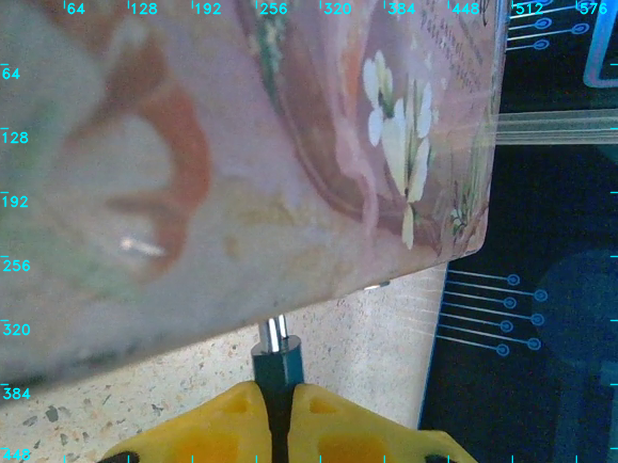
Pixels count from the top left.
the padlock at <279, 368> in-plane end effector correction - 0.0 in to the left / 0.5 in up
